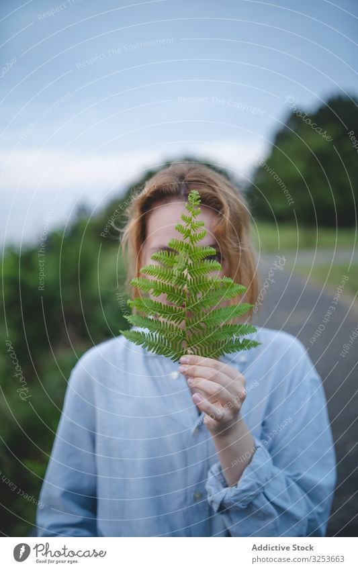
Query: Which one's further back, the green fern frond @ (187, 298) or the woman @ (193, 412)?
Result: The woman
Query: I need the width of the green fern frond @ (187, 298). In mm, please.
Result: 212 millimetres
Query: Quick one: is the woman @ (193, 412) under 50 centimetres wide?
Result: Yep
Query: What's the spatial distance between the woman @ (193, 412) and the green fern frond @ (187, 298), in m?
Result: 0.246 metres
